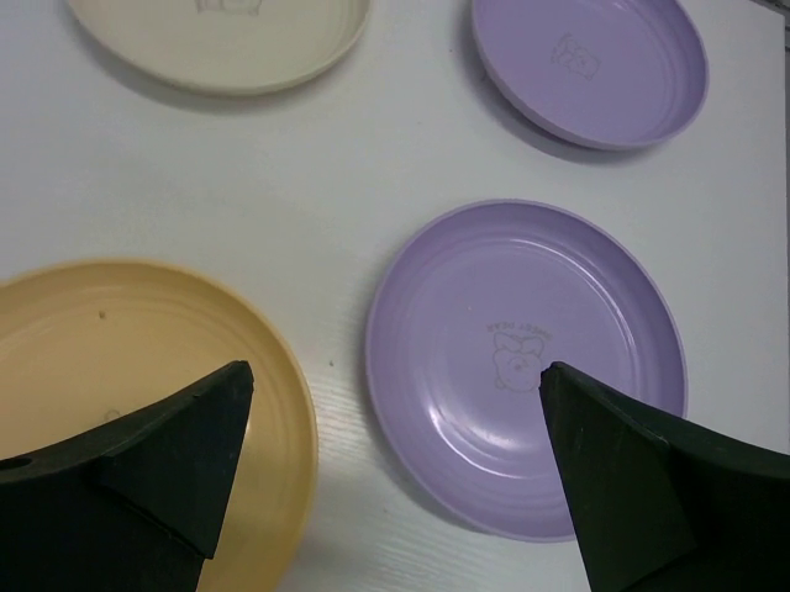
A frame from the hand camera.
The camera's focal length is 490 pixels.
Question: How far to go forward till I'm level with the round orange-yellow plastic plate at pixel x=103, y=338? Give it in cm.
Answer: 7.1

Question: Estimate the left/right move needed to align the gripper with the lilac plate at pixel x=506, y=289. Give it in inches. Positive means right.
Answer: +2.7

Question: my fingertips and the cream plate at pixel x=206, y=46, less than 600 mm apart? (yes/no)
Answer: yes

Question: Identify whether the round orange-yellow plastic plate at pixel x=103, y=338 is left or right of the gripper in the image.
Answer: left

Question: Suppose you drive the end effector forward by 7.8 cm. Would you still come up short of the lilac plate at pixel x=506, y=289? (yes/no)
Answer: yes

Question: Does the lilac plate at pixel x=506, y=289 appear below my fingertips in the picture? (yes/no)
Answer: no

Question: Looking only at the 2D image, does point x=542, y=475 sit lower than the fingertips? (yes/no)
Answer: yes

